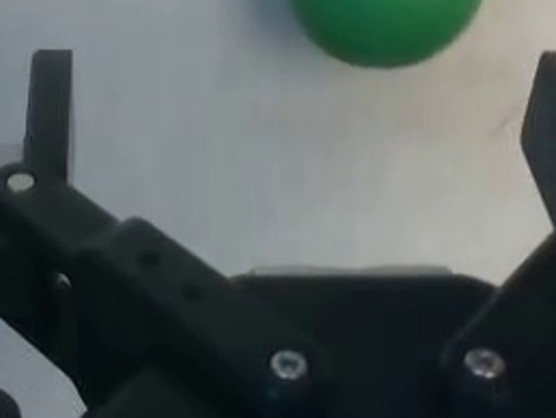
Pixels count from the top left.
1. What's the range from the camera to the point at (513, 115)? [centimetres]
35.3 centimetres
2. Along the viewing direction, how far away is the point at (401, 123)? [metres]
0.353 metres
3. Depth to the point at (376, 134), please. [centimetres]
35.4 centimetres
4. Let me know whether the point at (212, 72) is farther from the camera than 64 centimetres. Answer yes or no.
no
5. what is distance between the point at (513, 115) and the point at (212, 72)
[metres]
0.080 metres
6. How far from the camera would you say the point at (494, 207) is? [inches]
14.5 inches
